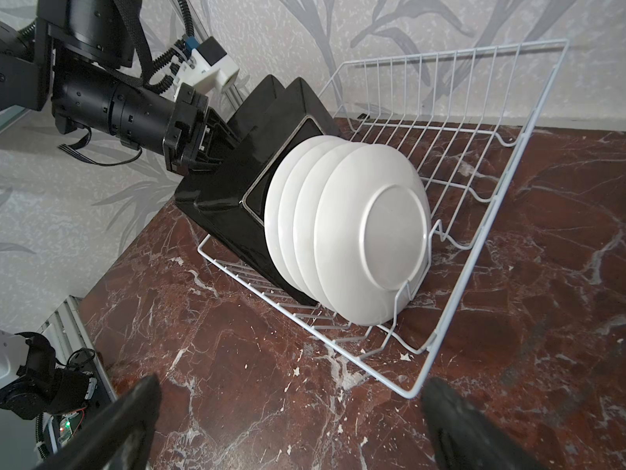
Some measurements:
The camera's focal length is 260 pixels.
The additional distance from the camera to the spot at pixel x=531, y=104, beyond the spot at pixel x=368, y=275, is 19cm.
The additional distance from the camera to the spot at pixel x=147, y=200, beyond the spot at pixel x=578, y=180, is 36cm.
The additional distance from the camera to the spot at pixel x=336, y=398, beyond the spot at pixel x=141, y=437, is 26cm.
The spot at pixel x=412, y=371 is at a depth of 33cm.
The spot at pixel x=412, y=371 and the spot at pixel x=578, y=180 sit about 32cm from each other.
The distance from the spot at pixel x=336, y=398 to the spot at pixel x=147, y=200 is 72cm.
